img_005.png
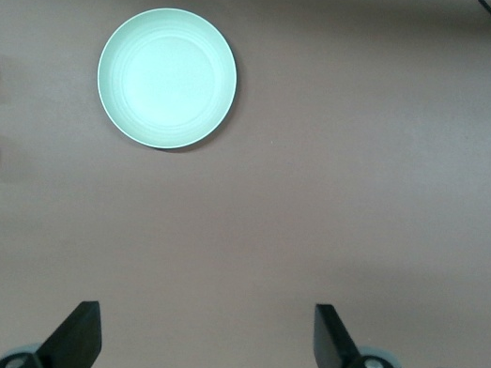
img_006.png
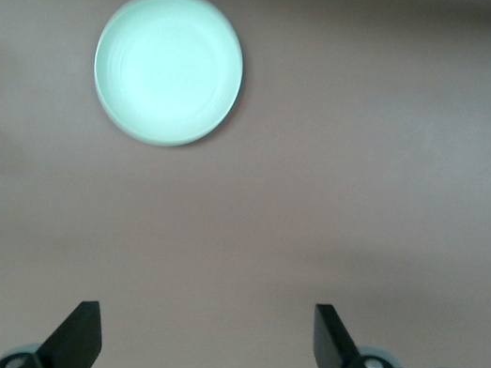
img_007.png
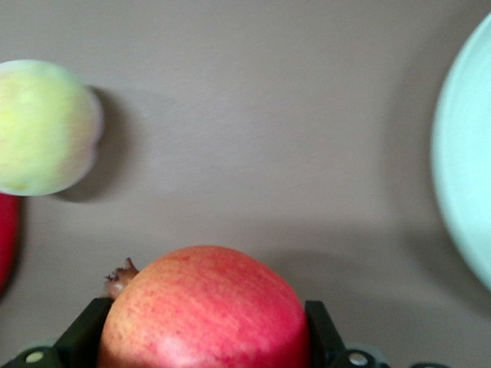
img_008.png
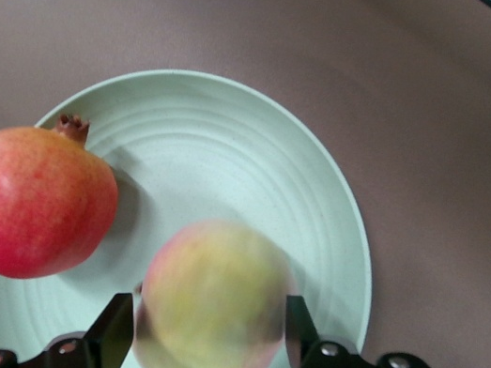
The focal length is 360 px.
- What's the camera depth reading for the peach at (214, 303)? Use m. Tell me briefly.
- Somewhere near 0.140 m.
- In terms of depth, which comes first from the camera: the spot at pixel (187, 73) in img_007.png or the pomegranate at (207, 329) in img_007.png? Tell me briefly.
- Should be the pomegranate at (207, 329) in img_007.png.
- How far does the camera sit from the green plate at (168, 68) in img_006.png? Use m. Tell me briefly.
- The camera is 0.569 m from the green plate at (168, 68) in img_006.png.
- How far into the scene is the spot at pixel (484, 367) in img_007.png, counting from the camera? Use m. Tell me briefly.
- That's 0.238 m.
